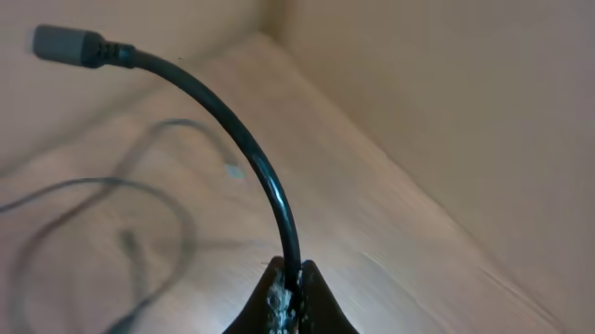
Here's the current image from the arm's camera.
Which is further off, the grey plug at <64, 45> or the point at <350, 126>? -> point at <350, 126>
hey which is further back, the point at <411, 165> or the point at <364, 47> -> point at <411, 165>
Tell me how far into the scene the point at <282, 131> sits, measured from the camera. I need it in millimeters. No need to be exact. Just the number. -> 498
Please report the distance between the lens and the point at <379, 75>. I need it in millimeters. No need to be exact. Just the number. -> 456
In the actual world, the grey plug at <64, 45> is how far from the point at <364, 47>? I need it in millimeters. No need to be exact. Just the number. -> 426
